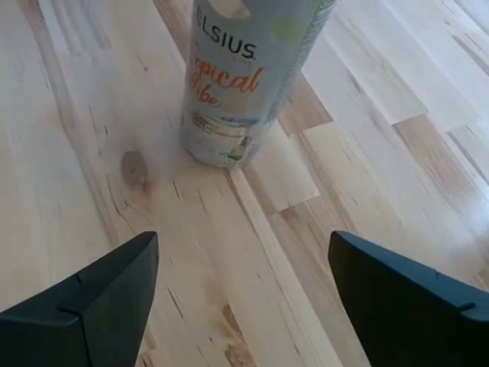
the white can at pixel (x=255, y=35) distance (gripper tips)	8.1 centimetres.
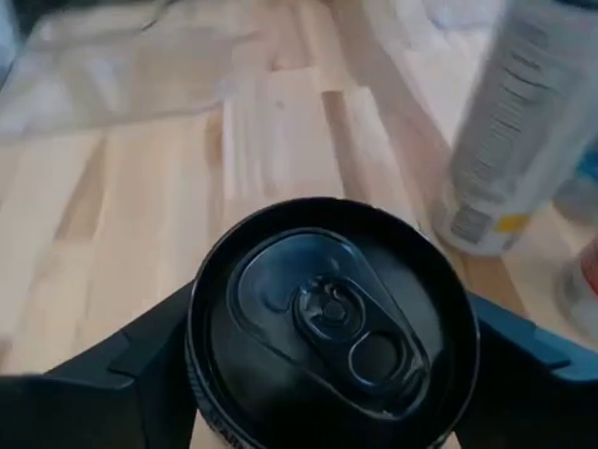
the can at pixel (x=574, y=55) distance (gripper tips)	12.4 centimetres.
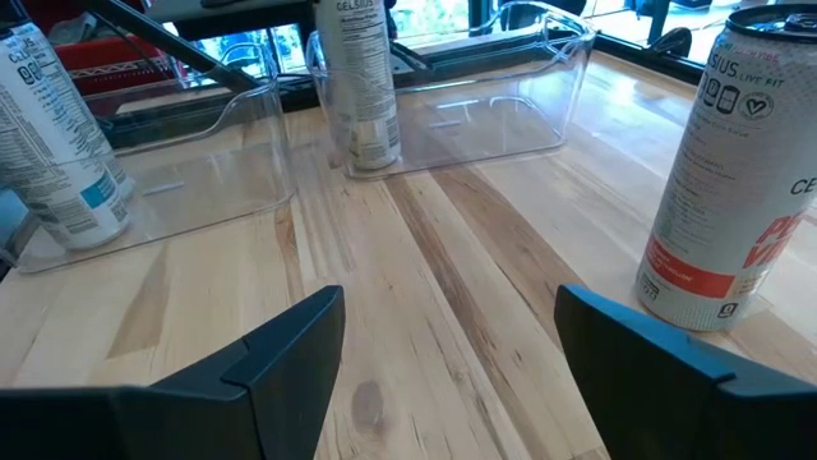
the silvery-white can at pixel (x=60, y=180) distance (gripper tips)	34.2 centimetres.
